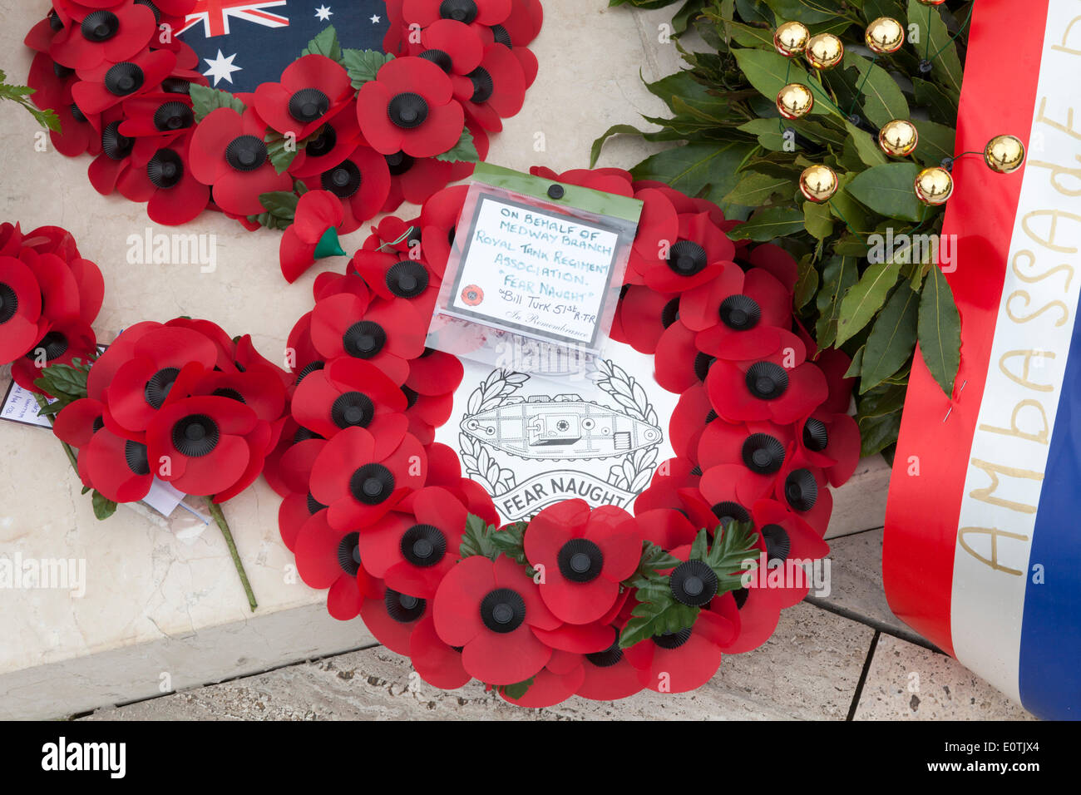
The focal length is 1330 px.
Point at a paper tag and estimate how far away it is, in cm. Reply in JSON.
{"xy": [535, 272], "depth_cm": 100.3}
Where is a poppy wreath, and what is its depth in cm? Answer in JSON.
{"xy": [573, 549], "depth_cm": 91.4}
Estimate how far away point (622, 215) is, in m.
1.007
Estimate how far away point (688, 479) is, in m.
0.985
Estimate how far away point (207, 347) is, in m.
0.956
